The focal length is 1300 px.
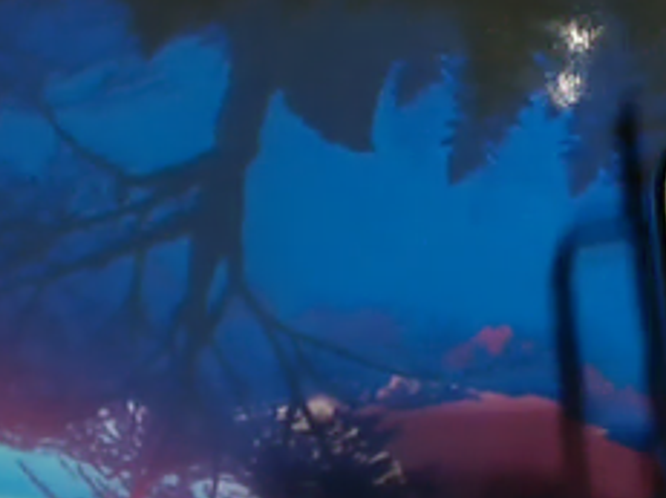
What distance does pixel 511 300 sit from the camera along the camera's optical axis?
0.42m

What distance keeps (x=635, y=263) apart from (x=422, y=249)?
0.227 ft

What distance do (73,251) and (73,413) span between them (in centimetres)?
5.1

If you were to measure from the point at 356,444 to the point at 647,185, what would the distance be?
4.92 inches

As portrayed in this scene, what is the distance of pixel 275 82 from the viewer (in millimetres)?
419

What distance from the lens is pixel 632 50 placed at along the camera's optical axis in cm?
41.0

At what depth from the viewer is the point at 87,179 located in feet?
1.40

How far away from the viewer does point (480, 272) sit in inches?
16.40

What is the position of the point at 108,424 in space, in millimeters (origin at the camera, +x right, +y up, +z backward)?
(-70, -55, -428)

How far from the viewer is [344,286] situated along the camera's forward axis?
42.0 centimetres

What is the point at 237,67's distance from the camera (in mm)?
420

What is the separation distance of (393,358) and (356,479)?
0.04 metres

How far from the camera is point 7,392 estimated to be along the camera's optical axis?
43.1 cm

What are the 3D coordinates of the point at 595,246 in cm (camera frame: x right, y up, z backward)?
(8.4, 0.1, -41.4)

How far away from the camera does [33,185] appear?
42.7 centimetres

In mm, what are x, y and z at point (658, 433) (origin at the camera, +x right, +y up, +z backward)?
(105, -60, -415)

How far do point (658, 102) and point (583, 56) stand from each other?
1.13 inches

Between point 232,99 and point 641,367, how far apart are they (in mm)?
157
